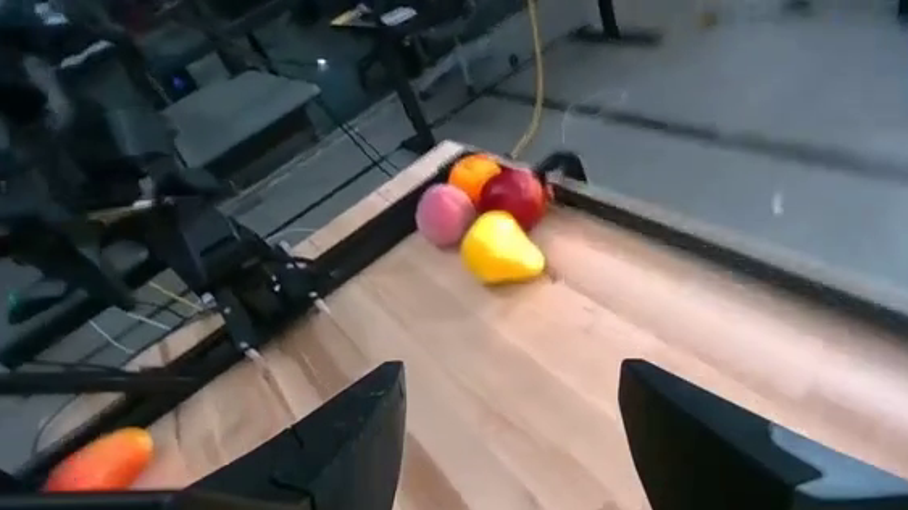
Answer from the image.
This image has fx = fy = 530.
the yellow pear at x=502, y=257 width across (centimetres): 7
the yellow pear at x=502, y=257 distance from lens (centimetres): 57
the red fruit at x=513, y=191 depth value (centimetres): 63
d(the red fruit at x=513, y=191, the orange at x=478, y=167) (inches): 4
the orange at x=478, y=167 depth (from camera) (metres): 0.71
